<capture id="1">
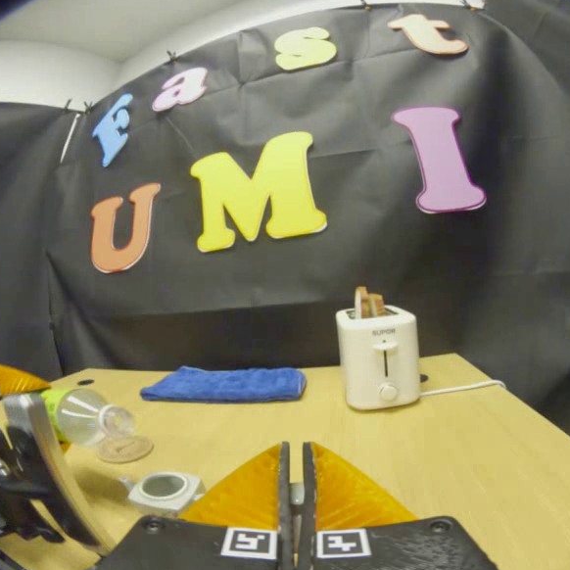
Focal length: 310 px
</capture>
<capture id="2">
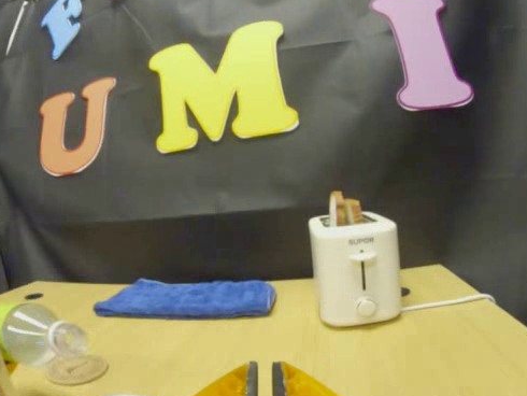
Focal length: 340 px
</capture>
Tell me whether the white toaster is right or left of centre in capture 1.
right
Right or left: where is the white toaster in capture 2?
right
